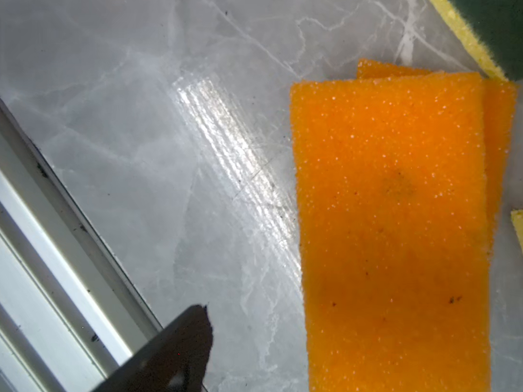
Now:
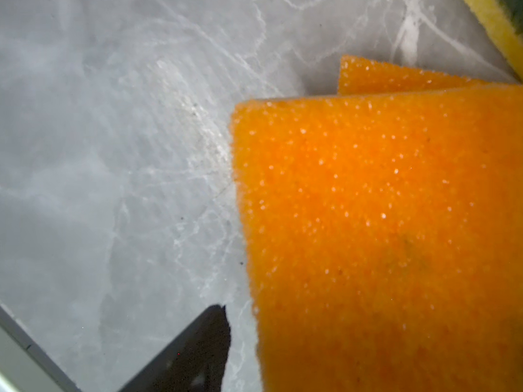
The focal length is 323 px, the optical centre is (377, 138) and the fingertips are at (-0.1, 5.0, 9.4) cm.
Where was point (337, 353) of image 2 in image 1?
[352, 252]
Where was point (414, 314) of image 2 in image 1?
[405, 226]
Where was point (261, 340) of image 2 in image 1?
[301, 238]
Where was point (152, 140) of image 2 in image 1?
[223, 122]
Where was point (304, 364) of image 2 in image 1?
[329, 259]
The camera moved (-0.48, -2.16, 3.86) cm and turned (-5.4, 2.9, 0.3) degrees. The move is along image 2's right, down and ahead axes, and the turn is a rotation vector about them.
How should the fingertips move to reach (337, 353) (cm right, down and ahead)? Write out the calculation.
Match in image 1: (352, 252)
Lens distortion: small
Corrected for the turn = (352, 252) rotated by (5.4, -2.9, -0.3) degrees = (337, 219)
Disparity in y = 219 - 353 = -134 px
Pixels from centre = 219 - 138 = 81 px
Depth = (focal length * move down - pixels from centre * move ahead) / disparity = (323 * (-2.16) - 81 * 3.86) / (-134) = (-697.68 - 312.66) / (-134) = -1010.34 / (-134) = 7.5 cm
Right of the camera ≈ -0.9 cm
Down from the camera ≈ 4.7 cm
From the fingertips = (right, down, depth) - fingertips = (-0.9, 4.7, 7.5) - (-0.1, 5.0, 9.4) = (-0.8, -0.3, -1.9) cm
Between the fingers? maybe
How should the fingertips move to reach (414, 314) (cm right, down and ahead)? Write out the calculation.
Match in image 1: (405, 226)
Lens distortion: small
Corrected for the turn = (405, 226) rotated by (5.4, -2.9, -0.3) degrees = (389, 194)
Disparity in y = 194 - 314 = -120 px
Pixels from centre = 194 - 138 = 56 px
Depth = (focal length * move down - pixels from centre * move ahead) / disparity = (323 * (-2.16) - 56 * 3.86) / (-120) = (-697.68 - 216.16) / (-120) = -913.84 / (-120) = 7.6 cm
Right of the camera ≈ 0.9 cm
Down from the camera ≈ 3.9 cm
From the fingertips = (right, down, depth) - fingertips = (0.9, 3.9, 7.6) - (-0.1, 5.0, 9.4) = (1.0, -1.1, -1.8) cm
Between the fingers? no
